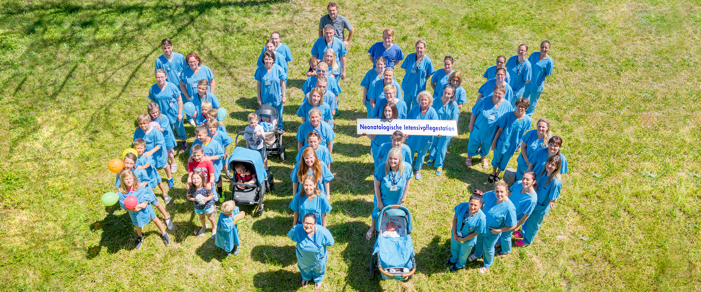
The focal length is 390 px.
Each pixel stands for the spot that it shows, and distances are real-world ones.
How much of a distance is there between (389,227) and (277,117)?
4.29 m

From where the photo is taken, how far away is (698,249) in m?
7.90

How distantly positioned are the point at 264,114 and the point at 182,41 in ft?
21.1

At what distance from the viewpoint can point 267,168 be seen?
8.95 metres

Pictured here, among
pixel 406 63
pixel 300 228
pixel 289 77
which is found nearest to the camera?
pixel 300 228

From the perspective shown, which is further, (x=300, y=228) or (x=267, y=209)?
(x=267, y=209)

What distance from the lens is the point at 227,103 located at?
452 inches

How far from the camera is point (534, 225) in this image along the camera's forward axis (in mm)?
7344

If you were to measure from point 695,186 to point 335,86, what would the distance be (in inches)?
348

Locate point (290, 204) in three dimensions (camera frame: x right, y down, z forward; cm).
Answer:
(-101, 98, 664)

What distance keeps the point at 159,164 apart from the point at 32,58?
772 cm

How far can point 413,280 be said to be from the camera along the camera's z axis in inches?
279

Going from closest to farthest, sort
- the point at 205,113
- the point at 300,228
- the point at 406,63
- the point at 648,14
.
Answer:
the point at 300,228 < the point at 205,113 < the point at 406,63 < the point at 648,14

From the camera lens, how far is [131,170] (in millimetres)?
6820

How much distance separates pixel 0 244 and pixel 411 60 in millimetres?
9459

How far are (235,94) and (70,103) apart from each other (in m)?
4.49

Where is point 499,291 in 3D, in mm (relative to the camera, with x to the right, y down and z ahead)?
(2631, 2571, 6938)

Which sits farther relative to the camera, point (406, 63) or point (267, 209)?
point (406, 63)

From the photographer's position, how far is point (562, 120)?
11.4 m

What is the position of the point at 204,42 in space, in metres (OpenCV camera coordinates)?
(-5.10, -3.64, 13.78)

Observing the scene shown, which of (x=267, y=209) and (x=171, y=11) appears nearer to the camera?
(x=267, y=209)

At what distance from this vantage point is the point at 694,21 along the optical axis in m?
16.3

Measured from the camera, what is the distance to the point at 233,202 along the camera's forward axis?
21.5 ft
